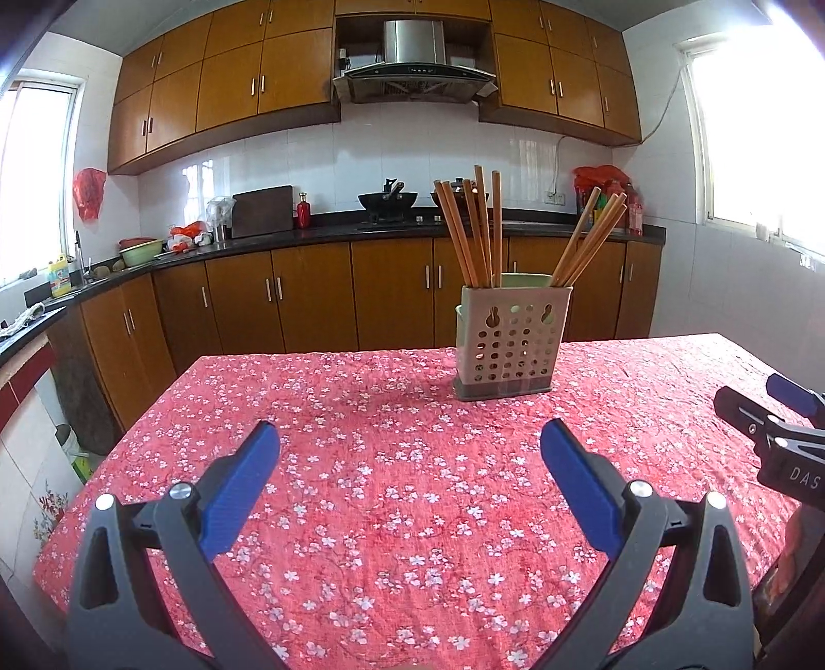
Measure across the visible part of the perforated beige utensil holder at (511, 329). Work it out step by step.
Actual span ~ 15.5 cm
Edges: (510, 396), (515, 274)
Span in the image = sqrt((515 - 510)**2 + (396 - 274)**2) = 122 px
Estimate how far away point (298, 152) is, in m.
1.670
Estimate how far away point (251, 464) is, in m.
0.086
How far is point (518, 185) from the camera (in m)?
1.890
